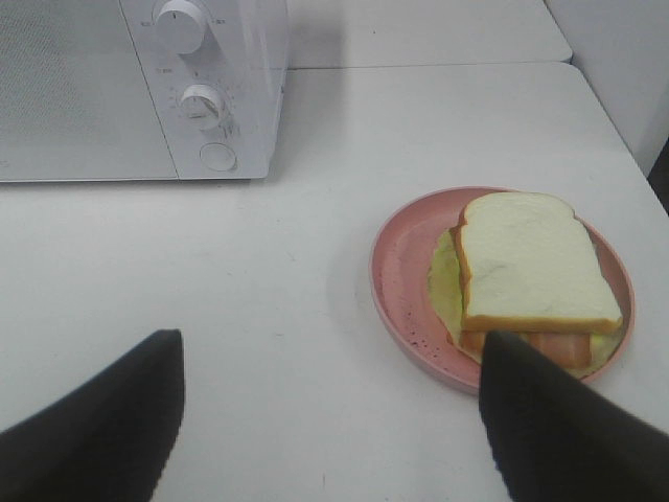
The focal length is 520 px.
Prompt: From where this photo was taken, how far away is the sandwich at x=535, y=260?
(A) 405 millimetres
(B) 199 millimetres
Response: A

Prompt: Range to the spot at pixel x=640, y=313?
(A) 434 millimetres
(B) 746 millimetres
Response: A

Prompt: When you look at this photo, can you tell me which of the two, the spot at pixel x=14, y=185 or the spot at pixel x=488, y=217, is positioned farther away from the camera that took it?
(A) the spot at pixel x=14, y=185
(B) the spot at pixel x=488, y=217
Response: A

Prompt: Distance of the spot at pixel x=102, y=135 from the lens?
(A) 506 millimetres
(B) 933 millimetres
Response: A

Prompt: how far is it the sandwich at x=535, y=260 to the spot at pixel x=8, y=22
(A) 458 millimetres
(B) 957 millimetres
Response: A

Prompt: If I'm looking through this camera, how far away is the spot at pixel x=8, y=22?
(A) 819 millimetres
(B) 423 millimetres
Response: B

Prompt: Need the closer of the spot at pixel x=36, y=112 and the spot at pixel x=538, y=448 to the camera.
(A) the spot at pixel x=36, y=112
(B) the spot at pixel x=538, y=448
Response: B

Prompt: The spot at pixel x=640, y=313 is how far from the spot at pixel x=488, y=217?
(A) 97 millimetres
(B) 146 millimetres
(C) 64 millimetres
(D) 43 millimetres
Response: B

